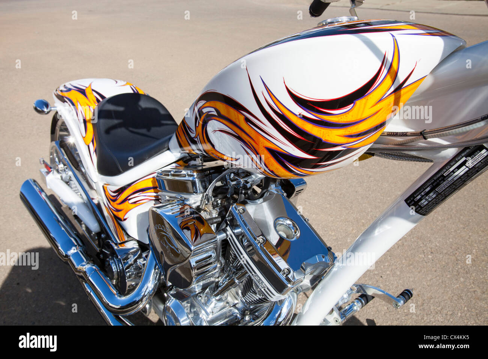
**Question:** Estimate the real-world distance between the black leather seat at [130, 131] and the chrome exhaust pipe at [83, 262]. Reply in plain English.
**Answer:** distance from the black leather seat at [130, 131] to the chrome exhaust pipe at [83, 262] is roughly 1.5 ft

**Question:** the black leather seat, width
Reply in plain English.
**Answer:** The real width of the black leather seat is roughly 1.0 ft.

**Question:** What distance separates the chrome exhaust pipe at [83, 262] from the camera? Reply in plain English.
**Answer:** The chrome exhaust pipe at [83, 262] has a depth from the camera of 4.5 ft.

**Question:** Estimate the distance from the camera to the black leather seat. Reply in plain English.
**Answer:** Seen from the camera, the black leather seat lies at a depth of 4.7 ft.

